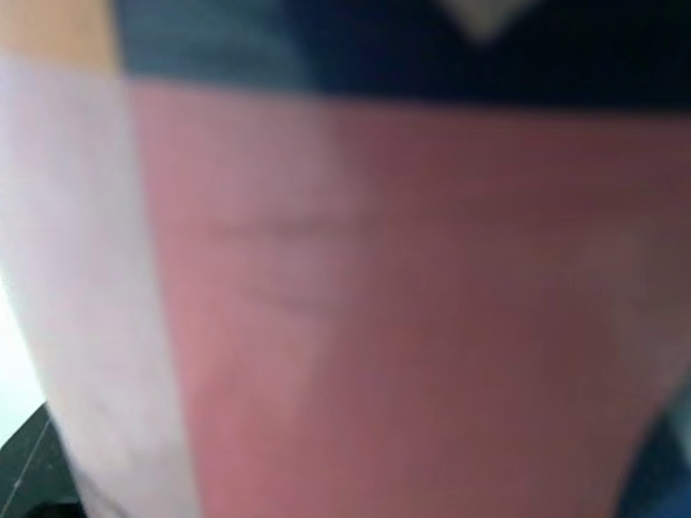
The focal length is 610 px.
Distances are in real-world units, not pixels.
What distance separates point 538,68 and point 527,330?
22mm

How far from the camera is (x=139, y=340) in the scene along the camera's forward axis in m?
0.05

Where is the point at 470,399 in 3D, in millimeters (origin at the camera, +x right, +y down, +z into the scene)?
(17, 19, 84)

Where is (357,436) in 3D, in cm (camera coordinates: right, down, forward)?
(0.2, 2.5, 8.5)

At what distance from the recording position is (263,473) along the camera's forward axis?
8.3cm

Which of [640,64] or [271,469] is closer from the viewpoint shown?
[640,64]

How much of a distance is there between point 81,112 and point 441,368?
0.06 m

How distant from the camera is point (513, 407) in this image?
0.205ft

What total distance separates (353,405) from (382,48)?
0.05m

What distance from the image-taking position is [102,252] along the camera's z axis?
0.05m

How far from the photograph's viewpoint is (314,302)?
0.08 m

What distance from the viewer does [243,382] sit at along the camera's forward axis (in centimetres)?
8.4

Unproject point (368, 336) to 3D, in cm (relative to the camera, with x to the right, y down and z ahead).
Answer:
(0.3, 1.1, 8.7)

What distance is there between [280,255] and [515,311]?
0.02 m

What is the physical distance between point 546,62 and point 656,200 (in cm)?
2.0

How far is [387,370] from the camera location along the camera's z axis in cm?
8.7

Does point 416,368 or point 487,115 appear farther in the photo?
point 416,368

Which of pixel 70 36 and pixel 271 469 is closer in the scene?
pixel 70 36

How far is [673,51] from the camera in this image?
0.202 feet

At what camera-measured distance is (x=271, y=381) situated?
8.5 centimetres
